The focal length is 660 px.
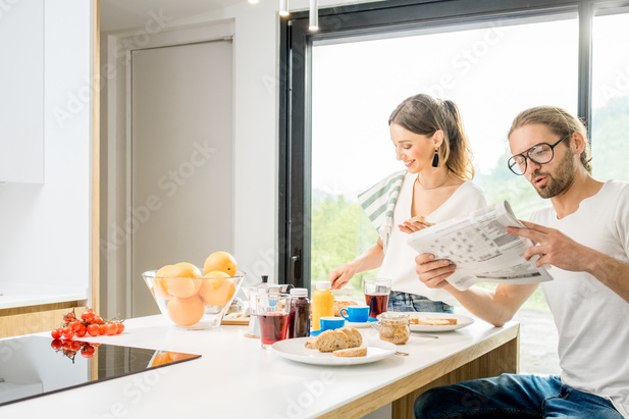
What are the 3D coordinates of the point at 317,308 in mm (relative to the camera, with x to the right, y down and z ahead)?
(10, 257, 1701)

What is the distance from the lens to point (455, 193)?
2.23 m

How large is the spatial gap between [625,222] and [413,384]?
801 mm

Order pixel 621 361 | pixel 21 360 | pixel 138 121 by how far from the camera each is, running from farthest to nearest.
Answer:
pixel 138 121 > pixel 621 361 > pixel 21 360

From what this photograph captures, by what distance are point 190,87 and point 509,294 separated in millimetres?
2861

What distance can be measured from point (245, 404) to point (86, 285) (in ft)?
7.20

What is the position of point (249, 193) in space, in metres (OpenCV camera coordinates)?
(-0.35, -0.09, 3.70)

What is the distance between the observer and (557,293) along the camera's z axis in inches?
69.3

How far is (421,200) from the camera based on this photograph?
7.60 ft

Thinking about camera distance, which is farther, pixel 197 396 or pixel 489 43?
pixel 489 43

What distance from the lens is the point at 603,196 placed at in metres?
1.74

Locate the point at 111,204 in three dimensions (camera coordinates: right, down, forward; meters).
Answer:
(-1.31, -0.03, 4.43)

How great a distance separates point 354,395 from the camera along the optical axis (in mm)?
1041

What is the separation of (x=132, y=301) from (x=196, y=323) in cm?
286

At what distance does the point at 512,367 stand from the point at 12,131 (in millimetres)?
2335

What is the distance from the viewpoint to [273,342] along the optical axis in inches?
57.0

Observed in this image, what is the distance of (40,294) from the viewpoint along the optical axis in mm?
2982

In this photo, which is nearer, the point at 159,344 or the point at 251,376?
the point at 251,376

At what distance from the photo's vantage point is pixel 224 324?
1.80 metres

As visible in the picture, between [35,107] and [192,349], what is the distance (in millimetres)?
2082

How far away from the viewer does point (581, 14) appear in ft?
9.40

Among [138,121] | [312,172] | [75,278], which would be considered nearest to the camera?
[75,278]

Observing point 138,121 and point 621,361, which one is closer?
point 621,361
